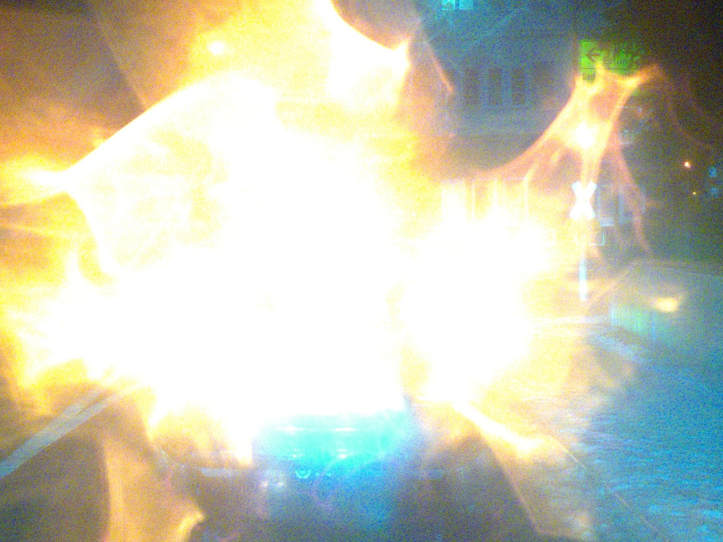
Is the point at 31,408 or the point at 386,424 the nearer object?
the point at 386,424

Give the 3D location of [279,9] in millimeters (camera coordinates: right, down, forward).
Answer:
(-2693, -8569, 54281)

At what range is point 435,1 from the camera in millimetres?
53313

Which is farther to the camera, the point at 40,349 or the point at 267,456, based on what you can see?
the point at 40,349

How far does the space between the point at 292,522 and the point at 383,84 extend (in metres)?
46.3

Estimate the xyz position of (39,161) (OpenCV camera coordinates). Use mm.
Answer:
(-10682, -3619, 54265)

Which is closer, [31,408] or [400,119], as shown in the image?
[31,408]

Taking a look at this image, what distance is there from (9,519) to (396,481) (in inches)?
85.2

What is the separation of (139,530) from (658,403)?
19.5ft

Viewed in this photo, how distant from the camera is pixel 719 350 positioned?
1491 centimetres

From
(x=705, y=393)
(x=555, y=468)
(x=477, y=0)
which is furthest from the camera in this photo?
(x=477, y=0)

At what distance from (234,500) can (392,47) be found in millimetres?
46503

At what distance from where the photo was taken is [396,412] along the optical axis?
8011 mm

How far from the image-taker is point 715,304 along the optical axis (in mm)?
15152

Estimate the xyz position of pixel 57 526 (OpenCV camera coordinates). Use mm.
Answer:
(-1519, 1272, 8208)

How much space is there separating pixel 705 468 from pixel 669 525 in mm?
1872

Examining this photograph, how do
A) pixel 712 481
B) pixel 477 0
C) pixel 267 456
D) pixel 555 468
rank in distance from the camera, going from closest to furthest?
pixel 267 456 → pixel 712 481 → pixel 555 468 → pixel 477 0

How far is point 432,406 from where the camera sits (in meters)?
8.01

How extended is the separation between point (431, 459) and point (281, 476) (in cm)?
73

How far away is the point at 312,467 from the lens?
795 centimetres

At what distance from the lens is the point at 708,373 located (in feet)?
51.2

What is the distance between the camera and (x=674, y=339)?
17307 mm

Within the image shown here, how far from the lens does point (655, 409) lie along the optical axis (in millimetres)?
12682
